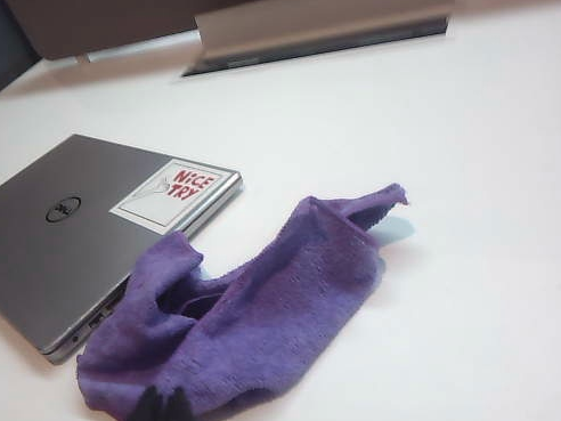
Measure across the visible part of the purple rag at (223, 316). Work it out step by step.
Actual size ≈ 20.3 cm
Edge pixels: (83, 353), (379, 275)
Apparent size = √((379 − 83)² + (353 − 275)²) = 306 px
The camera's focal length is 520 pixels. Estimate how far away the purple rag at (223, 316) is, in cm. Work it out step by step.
Depth = focal length × actual size ÷ apparent size = 520 × 20.3 ÷ 306 = 34.5 cm
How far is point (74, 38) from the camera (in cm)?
99.1
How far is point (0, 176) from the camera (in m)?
0.736
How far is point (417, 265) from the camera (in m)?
0.344
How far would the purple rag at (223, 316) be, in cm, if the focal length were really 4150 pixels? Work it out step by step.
Depth = focal length × actual size ÷ apparent size = 4150 × 20.3 ÷ 306 = 275.3 cm
